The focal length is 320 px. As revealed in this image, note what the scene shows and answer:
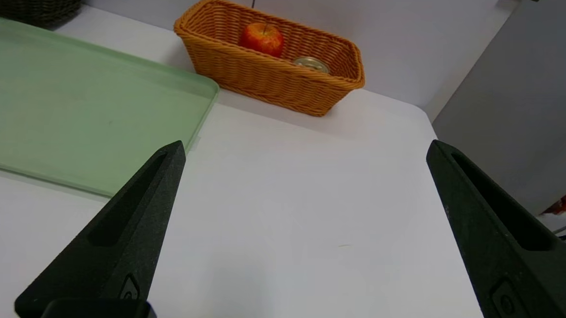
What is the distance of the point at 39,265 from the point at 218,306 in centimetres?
14.9

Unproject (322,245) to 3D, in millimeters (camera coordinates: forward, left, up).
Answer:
(342, -42, -94)

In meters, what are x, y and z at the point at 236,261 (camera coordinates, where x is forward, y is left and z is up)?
(0.299, 0.045, -0.098)

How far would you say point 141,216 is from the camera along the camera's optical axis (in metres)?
0.079

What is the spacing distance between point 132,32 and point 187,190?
0.403 m

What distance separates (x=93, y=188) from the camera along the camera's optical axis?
308mm

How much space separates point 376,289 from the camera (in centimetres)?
31.8

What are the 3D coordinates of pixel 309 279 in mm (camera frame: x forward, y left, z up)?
(306, -25, -118)

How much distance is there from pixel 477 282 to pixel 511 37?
0.778 meters

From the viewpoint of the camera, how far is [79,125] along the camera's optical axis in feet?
1.218

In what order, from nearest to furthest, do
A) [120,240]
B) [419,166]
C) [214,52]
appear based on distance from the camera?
[120,240] → [214,52] → [419,166]

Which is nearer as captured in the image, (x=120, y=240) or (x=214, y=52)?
(x=120, y=240)

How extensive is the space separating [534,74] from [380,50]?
374 mm

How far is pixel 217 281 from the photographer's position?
0.279 metres

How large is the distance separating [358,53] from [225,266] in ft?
1.447

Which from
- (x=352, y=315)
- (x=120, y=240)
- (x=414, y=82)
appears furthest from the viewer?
(x=414, y=82)

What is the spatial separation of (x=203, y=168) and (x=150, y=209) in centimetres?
29.9

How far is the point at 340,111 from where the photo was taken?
1.874ft

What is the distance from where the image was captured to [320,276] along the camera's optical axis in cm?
31.2

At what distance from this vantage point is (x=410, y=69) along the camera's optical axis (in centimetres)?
63.9

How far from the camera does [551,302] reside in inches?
2.45

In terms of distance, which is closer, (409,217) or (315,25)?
(409,217)
